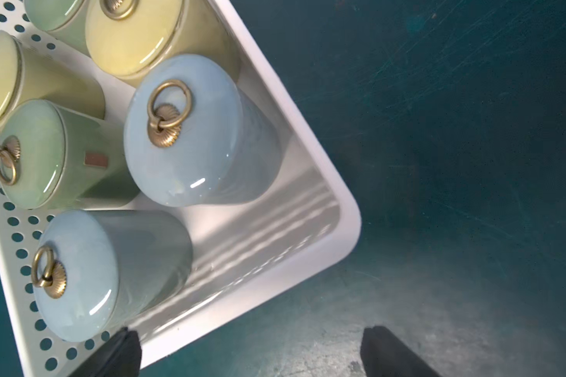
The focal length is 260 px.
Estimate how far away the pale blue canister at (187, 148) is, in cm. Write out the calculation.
Physical size ≈ 8.0 cm
Opposite edges: (141, 191), (246, 96)
Apparent size = √((246 - 141)² + (191 - 96)²) = 142 px
Depth = focal length · physical size / apparent size = 260 · 8.0 / 142 = 14.6 cm
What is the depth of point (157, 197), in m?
0.15
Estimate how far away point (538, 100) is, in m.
0.16
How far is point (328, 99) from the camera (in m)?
0.20
